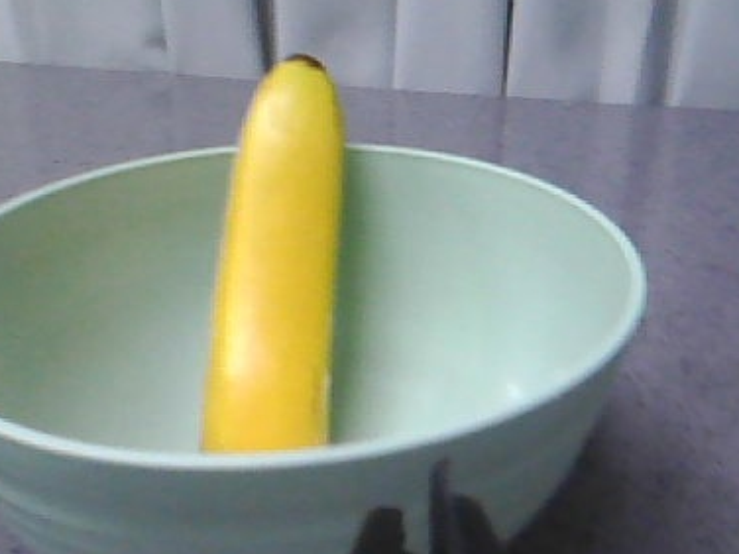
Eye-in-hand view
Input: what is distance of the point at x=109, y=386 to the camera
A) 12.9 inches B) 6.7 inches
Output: A
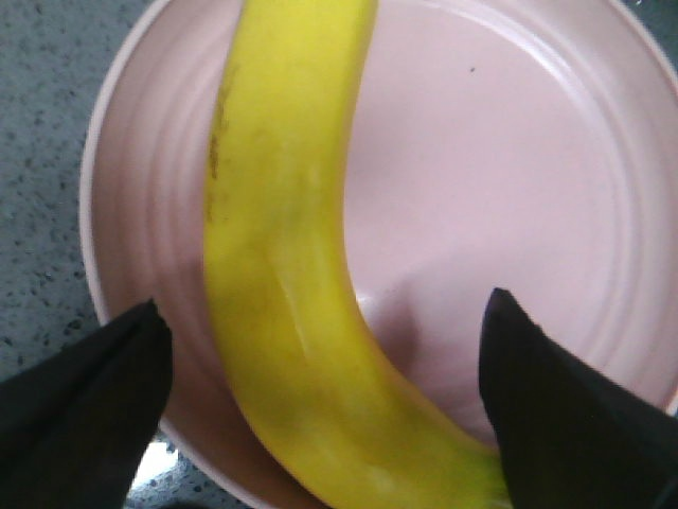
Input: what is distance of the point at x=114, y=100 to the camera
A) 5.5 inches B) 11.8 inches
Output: A
